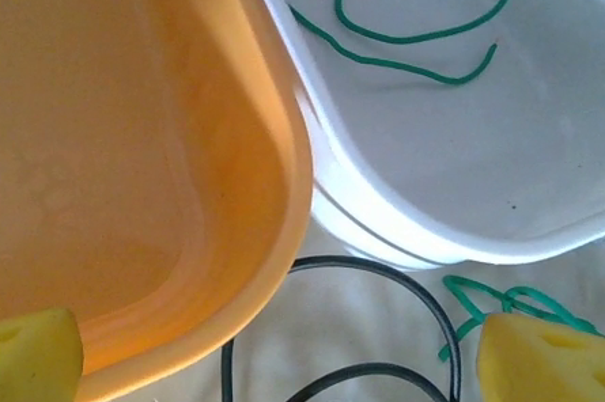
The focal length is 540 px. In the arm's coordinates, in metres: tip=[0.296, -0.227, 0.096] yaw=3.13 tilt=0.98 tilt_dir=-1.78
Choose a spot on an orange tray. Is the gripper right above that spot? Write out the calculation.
Orange tray: pixel (53, 87)
Going straight down, the gripper lands at: (203, 379)
Offset right in the image ≈ -0.061 m
Offset up in the image ≈ 0.093 m
Image right, in the arm's axes = (cos(yaw), sin(yaw)) = (cos(3.13), sin(3.13)) = (-1.000, 0.012)
Image up, in the arm's axes = (-sin(yaw), cos(yaw)) = (-0.012, -1.000)
Move = offset right * image right + offset up * image up = -0.061 * (-1.000, 0.012) + 0.093 * (-0.012, -1.000) = (0.060, -0.094) m
Goal = tip + move = (0.296, -0.227) + (0.060, -0.094) = (0.356, -0.321) m
Length of the move = sqrt(0.060^2 + (-0.094)^2) = 0.112 m
Lined up (within 0.02 m)? 0.112 >= 0.02, so no
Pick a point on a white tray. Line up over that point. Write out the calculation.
White tray: pixel (583, 126)
Going straight down, the gripper lands at: (203, 379)
Offset right in the image ≈ 0.159 m
Offset up in the image ≈ 0.106 m
Image right, in the arm's axes = (cos(yaw), sin(yaw)) = (cos(3.13), sin(3.13)) = (-1.000, 0.012)
Image up, in the arm's axes = (-sin(yaw), cos(yaw)) = (-0.012, -1.000)
Move = offset right * image right + offset up * image up = 0.159 * (-1.000, 0.012) + 0.106 * (-0.012, -1.000) = (-0.160, -0.104) m
Goal = tip + move = (0.296, -0.227) + (-0.160, -0.104) = (0.136, -0.331) m
Length of the move = sqrt((-0.160)^2 + (-0.104)^2) = 0.191 m
Lined up before the move (within 0.02 m)? 0.191 >= 0.02, so no
